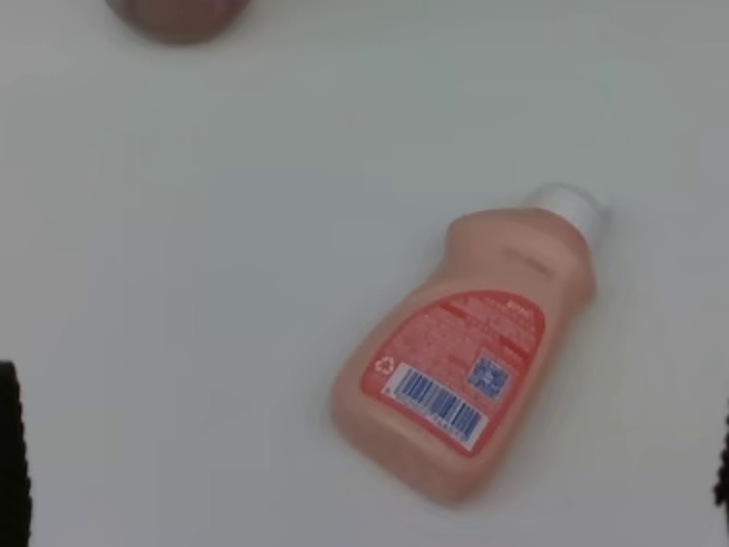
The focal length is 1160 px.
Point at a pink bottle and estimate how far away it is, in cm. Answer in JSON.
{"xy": [436, 392], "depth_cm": 35.4}
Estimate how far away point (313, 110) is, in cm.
45.0
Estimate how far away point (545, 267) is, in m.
0.380
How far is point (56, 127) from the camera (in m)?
0.439
